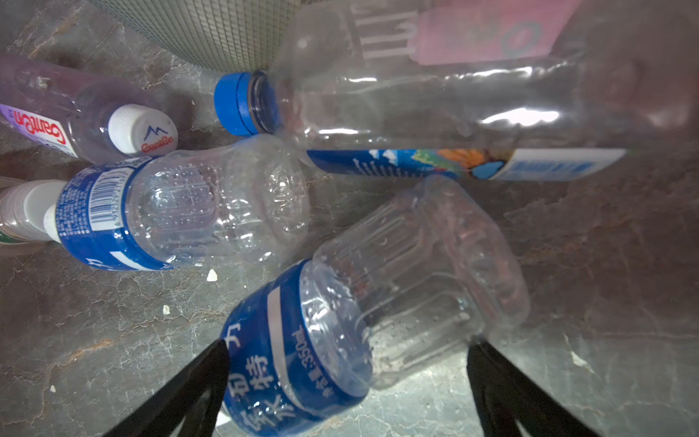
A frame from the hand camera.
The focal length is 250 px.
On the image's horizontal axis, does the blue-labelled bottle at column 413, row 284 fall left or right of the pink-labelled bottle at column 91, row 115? right
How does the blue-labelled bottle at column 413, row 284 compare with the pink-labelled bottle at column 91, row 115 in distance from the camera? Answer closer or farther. closer
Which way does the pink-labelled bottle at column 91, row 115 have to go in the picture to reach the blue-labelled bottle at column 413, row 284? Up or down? down
